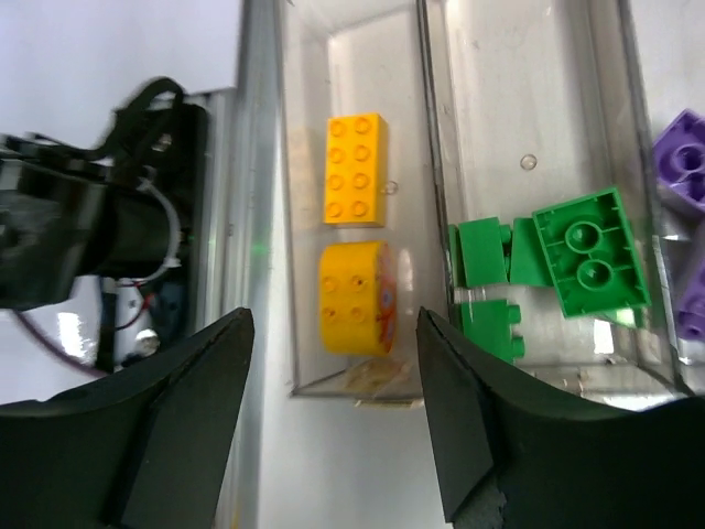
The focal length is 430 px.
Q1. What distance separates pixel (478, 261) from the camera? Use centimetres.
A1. 20.7 centimetres

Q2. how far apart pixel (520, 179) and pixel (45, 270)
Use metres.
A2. 0.249 metres

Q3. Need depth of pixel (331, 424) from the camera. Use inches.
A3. 10.6 inches

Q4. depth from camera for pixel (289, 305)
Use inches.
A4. 11.2 inches

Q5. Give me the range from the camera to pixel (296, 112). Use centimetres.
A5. 29.3 centimetres

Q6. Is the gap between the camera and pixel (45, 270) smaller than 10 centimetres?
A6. No

